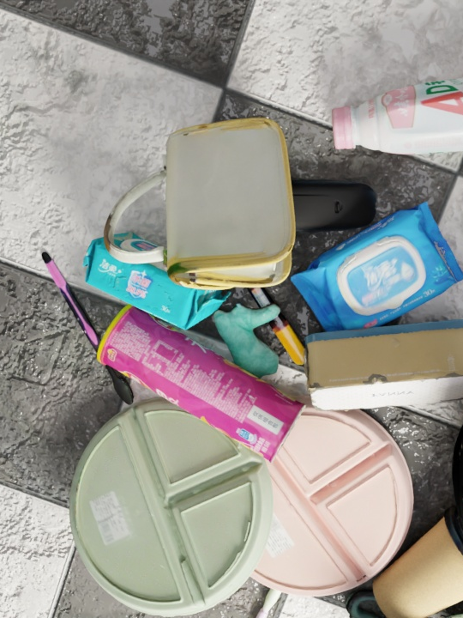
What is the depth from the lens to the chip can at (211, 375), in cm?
81.0
